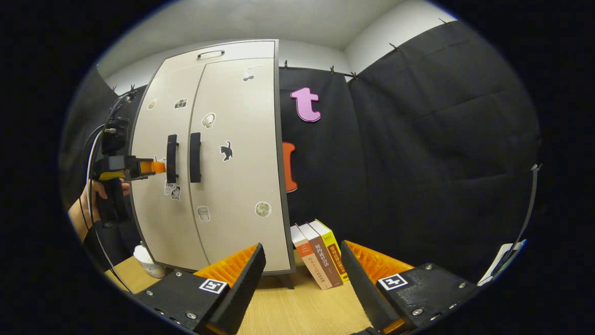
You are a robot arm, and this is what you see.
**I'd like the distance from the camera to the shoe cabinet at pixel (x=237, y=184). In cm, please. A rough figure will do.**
42 centimeters

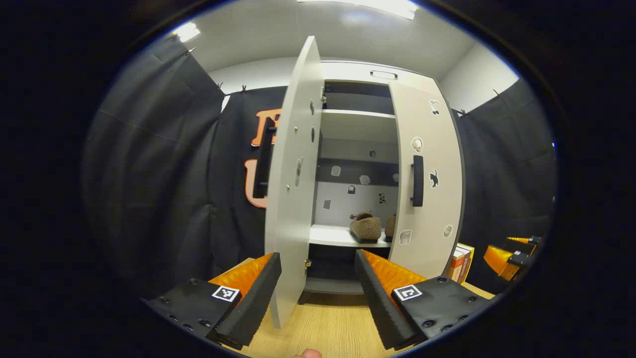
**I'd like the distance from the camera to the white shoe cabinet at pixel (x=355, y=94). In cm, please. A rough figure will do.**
59 centimeters

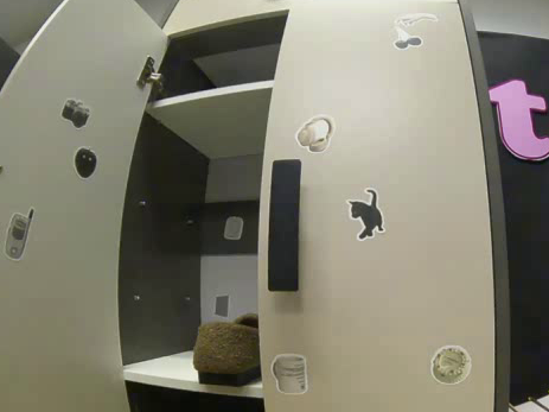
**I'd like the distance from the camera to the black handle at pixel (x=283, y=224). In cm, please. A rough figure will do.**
39 centimeters

